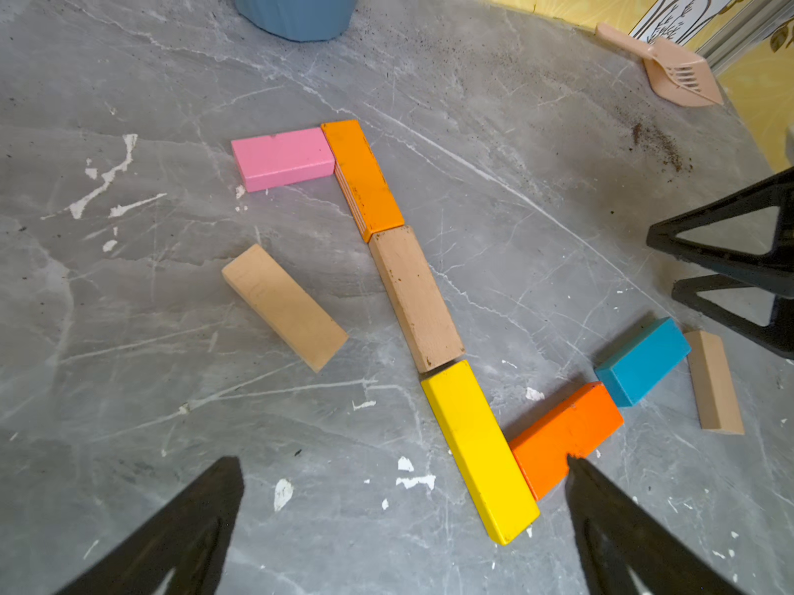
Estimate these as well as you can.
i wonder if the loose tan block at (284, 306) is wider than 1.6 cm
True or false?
True.
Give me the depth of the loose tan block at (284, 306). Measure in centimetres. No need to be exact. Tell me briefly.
That's 19 cm.
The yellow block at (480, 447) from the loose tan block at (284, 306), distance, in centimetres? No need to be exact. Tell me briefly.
About 13 cm.
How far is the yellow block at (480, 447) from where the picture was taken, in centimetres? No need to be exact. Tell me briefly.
Depth: 19 cm.
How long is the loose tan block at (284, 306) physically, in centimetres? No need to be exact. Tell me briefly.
Best guess, 8 cm.
